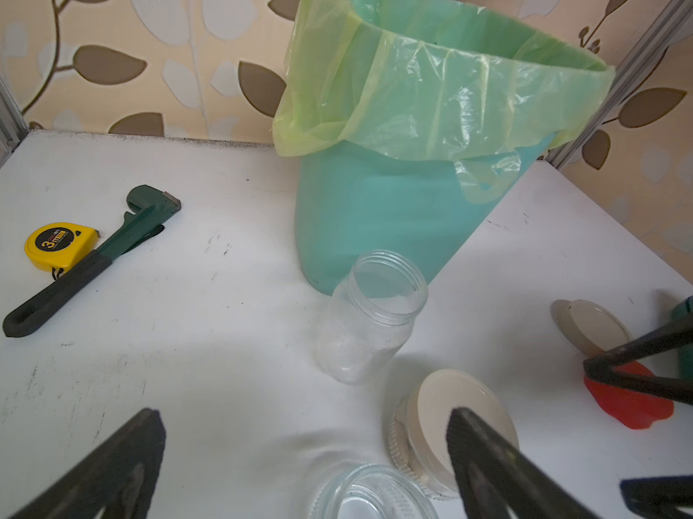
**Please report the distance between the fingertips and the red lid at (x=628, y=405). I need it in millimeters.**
approximately 417 mm

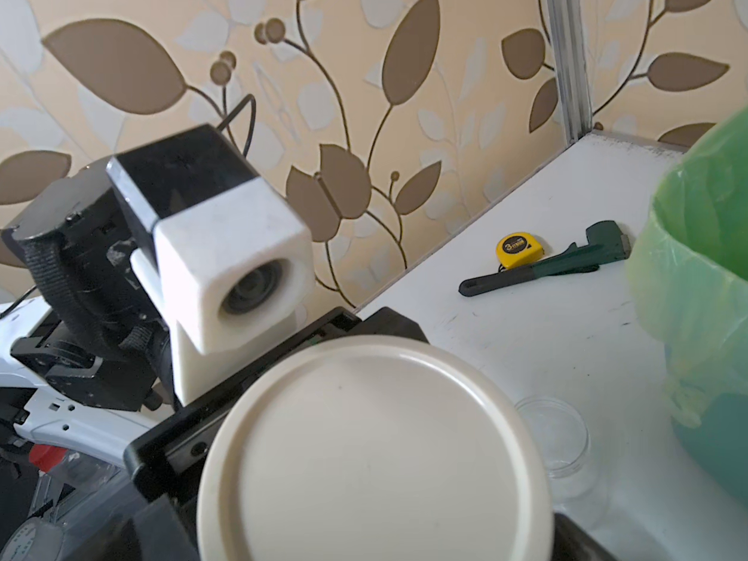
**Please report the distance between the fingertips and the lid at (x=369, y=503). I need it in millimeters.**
approximately 12 mm

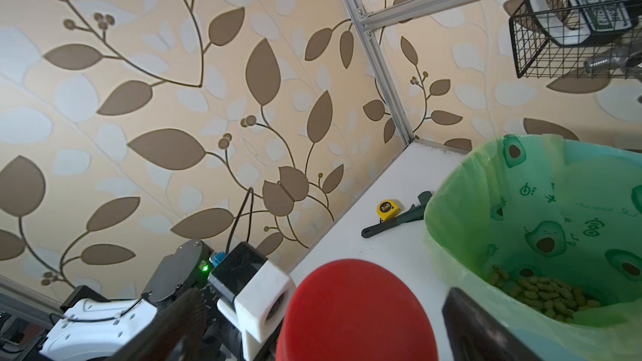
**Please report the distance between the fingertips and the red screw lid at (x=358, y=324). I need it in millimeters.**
approximately 21 mm

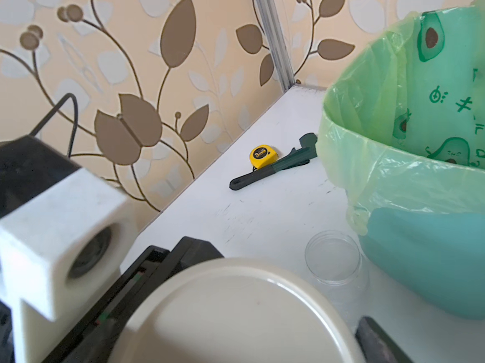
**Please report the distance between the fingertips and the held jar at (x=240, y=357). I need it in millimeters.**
approximately 7 mm

